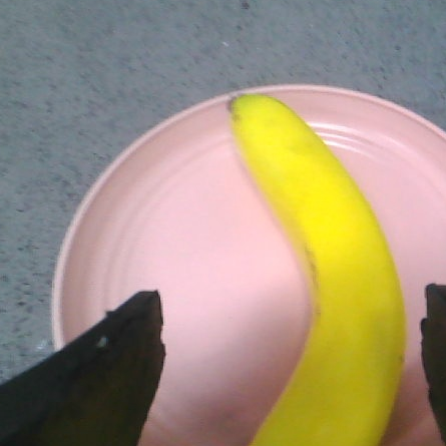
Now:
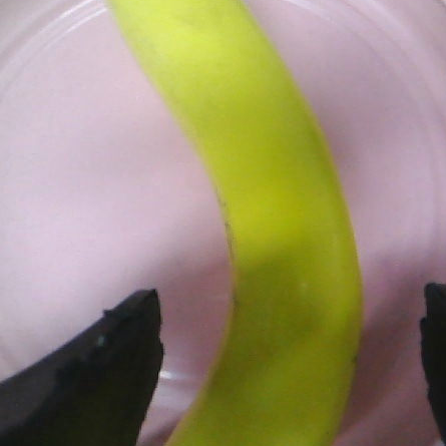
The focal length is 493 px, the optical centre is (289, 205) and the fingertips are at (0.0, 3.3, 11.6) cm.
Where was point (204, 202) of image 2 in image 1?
[288, 270]
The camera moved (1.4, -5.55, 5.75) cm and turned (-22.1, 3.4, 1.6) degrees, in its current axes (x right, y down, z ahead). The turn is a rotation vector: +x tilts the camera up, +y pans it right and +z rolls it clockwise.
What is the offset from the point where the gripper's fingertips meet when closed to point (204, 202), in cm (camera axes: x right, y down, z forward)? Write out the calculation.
Same point in image 1: (288, 270)
Lens distortion: small
With the camera's turn undone = (288, 270) rotated by (22.1, -3.4, -1.6) degrees = (257, 77)
Disparity in y = 77 − 202 = -125 px
Pixels from centre = 77 − 205 = -128 px
Depth = (focal length × move down − pixels from centre × move ahead) ÷ disparity = (493 × (-5.55) − (-128) × 5.75) ÷ (-125) = (-2736.15 − (-736)) ÷ (-125) = -2000.15 ÷ (-125) = 16.0 cm
Right of the camera = (x − centre x) × depth ÷ focal length = (204 − 289) × 16.0 ÷ 493 = -2.8 cm
Down from the camera = (y − centre y) × depth ÷ focal length = (202 − 205) × 16.0 ÷ 493 = -0.1 cm
Offset = (right, down, depth) − fingertips = (-2.8, -0.1, 16.0) − (0.0, 3.3, 11.6) = (-2.8, -3.4, 4.4) cm
Would closing now pinch that exact spot? no
